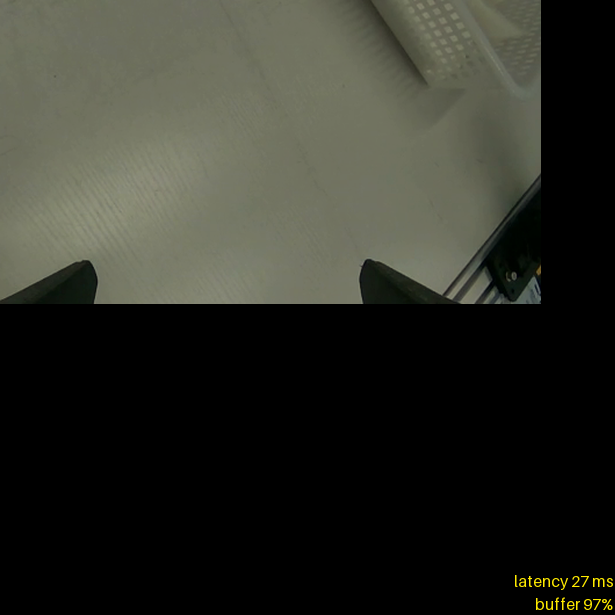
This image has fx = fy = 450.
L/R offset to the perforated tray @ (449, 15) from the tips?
right 217 mm

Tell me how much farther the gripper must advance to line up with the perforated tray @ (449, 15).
roughly 338 mm

